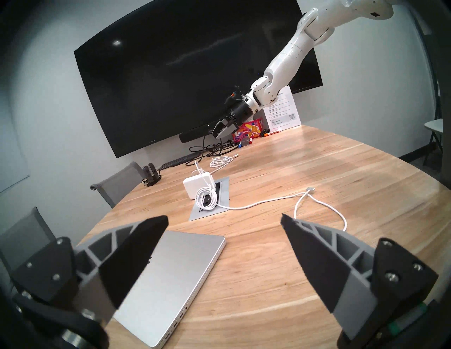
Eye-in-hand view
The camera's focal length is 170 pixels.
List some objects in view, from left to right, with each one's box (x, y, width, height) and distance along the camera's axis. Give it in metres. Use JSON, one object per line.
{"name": "large black television", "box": [74, 0, 248, 157], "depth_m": 1.081}
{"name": "gray chair", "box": [90, 162, 56, 46], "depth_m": 0.980}
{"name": "silver laptop", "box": [114, 231, 112, 117], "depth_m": 0.310}
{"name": "black keyboard", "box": [158, 151, 44, 19], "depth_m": 1.311}
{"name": "white power adapter", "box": [183, 172, 32, 27], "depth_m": 0.573}
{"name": "black cable", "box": [185, 136, 54, 30], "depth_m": 1.218}
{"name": "gray table outlet panel", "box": [189, 177, 40, 44], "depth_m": 0.499}
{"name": "white cable", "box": [210, 154, 28, 20], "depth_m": 0.914}
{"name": "red snack bag", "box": [232, 118, 30, 25], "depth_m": 1.188}
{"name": "white printed paper", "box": [264, 86, 37, 46], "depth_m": 1.130}

